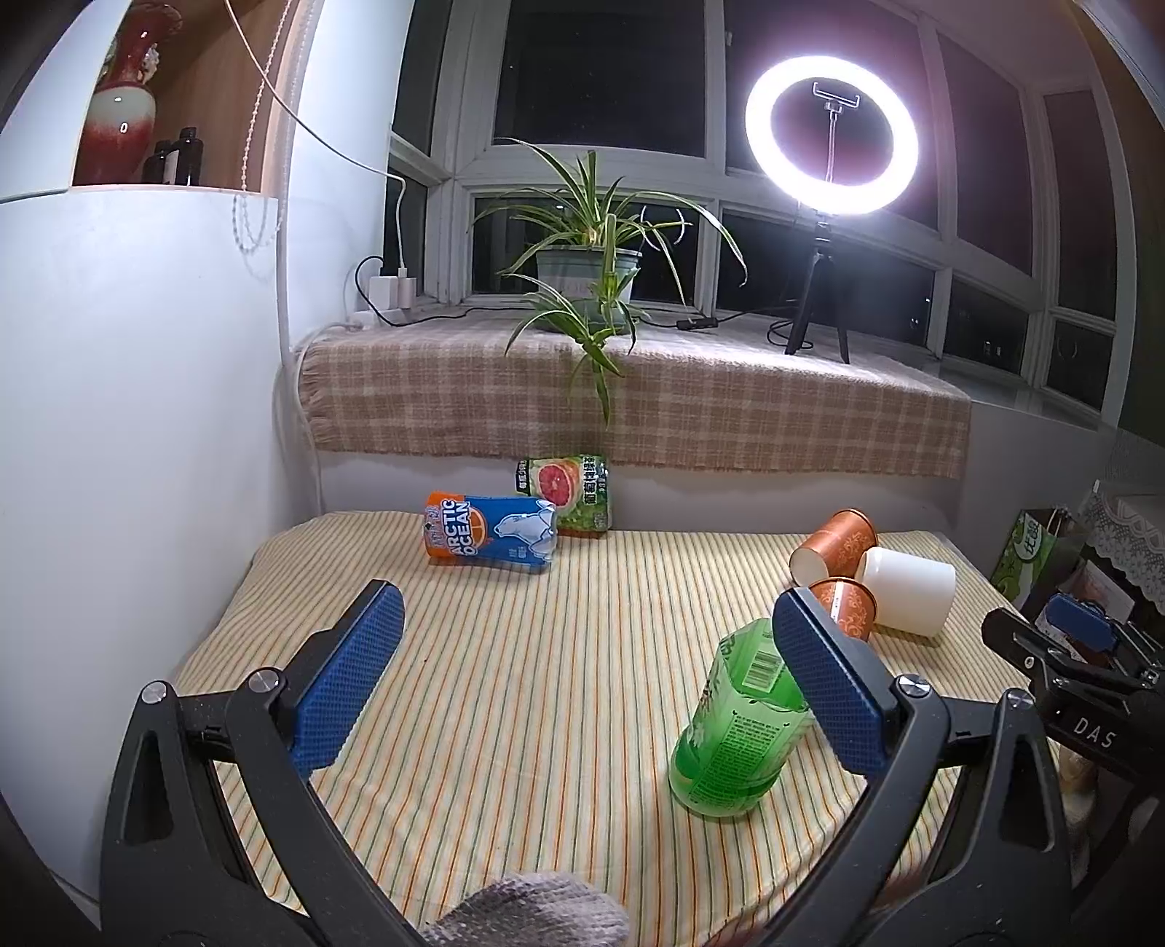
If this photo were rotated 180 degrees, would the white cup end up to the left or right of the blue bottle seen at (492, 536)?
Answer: Left
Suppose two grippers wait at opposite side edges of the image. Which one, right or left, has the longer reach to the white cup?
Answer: Left
